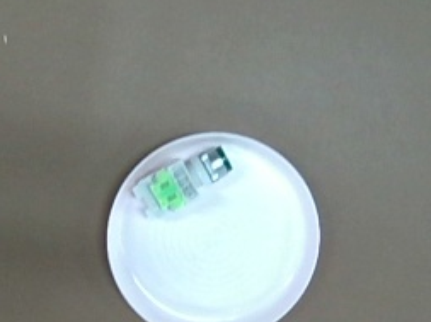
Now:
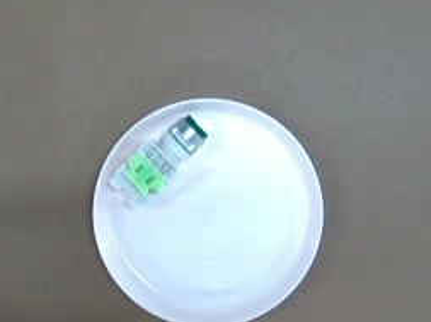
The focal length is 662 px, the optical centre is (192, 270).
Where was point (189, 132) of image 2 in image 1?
[218, 162]
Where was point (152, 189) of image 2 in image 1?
[171, 206]
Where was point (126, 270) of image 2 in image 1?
[128, 273]
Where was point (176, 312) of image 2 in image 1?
[165, 321]
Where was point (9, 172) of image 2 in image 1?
[37, 156]
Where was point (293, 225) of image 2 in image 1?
[287, 265]
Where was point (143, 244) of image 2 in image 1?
[148, 251]
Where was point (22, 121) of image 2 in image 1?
[62, 111]
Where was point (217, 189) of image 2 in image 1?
[227, 217]
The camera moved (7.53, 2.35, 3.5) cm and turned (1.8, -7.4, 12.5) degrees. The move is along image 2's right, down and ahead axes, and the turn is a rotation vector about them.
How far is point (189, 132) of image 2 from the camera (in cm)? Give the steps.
In image 1: (218, 162)
Lens distortion: small
With the camera's turn undone = (218, 162) rotated by (-1.8, 7.4, -12.5) degrees = (281, 170)
Shift in x = 281 − 189 = 92 px
Pixels from centre = 281 − 192 = 89 px
Depth = (focal length × move right − pixels from centre × move ahead) / shift = (662 × 7.53 − 89 × 3.5) / 92 = (4984.86 − 311.5) / 92 = 4673.36 / 92 = 50.8 cm
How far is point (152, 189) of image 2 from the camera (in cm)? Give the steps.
In image 1: (171, 206)
Lens distortion: small
With the camera's turn undone = (171, 206) rotated by (-1.8, 7.4, -12.5) degrees = (245, 223)
Shift in x = 245 − 152 = 93 px
Pixels from centre = 245 − 192 = 53 px
Depth = (focal length × move right − pixels from centre × move ahead) / shift = (662 × 7.53 − 53 × 3.5) / 93 = (4984.86 − 185.5) / 93 = 4799.36 / 93 = 51.6 cm
